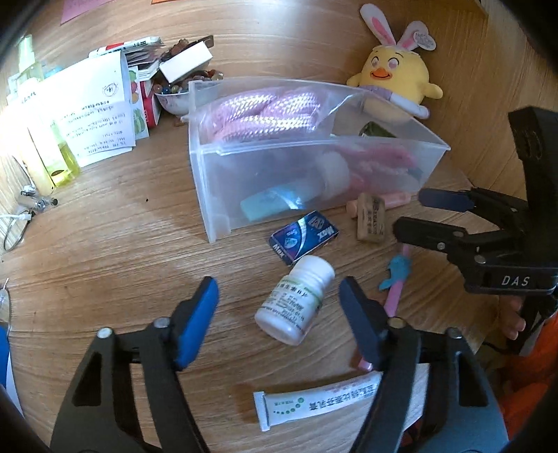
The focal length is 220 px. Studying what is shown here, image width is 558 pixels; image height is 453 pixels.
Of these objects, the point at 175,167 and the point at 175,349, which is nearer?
the point at 175,349

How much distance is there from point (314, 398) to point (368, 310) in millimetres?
58

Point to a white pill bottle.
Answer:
(295, 300)

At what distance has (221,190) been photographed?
121 mm

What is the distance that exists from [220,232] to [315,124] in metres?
0.098

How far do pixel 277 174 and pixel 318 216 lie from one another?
5.9cm

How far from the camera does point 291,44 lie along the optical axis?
0.293 meters

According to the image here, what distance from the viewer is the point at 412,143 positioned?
0.484 ft

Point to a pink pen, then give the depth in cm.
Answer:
(396, 291), 13.3 cm

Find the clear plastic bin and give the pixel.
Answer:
[223, 181]

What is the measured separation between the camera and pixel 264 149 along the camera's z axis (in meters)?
0.109

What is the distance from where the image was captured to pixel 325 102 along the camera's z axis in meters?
0.097

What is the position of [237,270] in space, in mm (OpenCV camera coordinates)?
(-29, 30, 142)

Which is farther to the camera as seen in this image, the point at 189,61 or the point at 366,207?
the point at 189,61

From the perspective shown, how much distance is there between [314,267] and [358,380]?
0.073 m

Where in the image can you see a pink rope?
(265, 115)

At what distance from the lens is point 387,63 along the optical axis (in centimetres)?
27.5

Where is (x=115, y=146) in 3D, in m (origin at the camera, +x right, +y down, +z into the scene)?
(-0.212, -0.103, 0.204)

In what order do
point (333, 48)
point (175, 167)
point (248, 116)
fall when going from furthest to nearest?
point (333, 48)
point (175, 167)
point (248, 116)

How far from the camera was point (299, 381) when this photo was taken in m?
0.101

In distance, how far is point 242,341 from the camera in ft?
0.370

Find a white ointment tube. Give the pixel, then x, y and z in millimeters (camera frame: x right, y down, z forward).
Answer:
(314, 404), at (18, 93, 83)

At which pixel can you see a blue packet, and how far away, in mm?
[303, 237], 157 mm
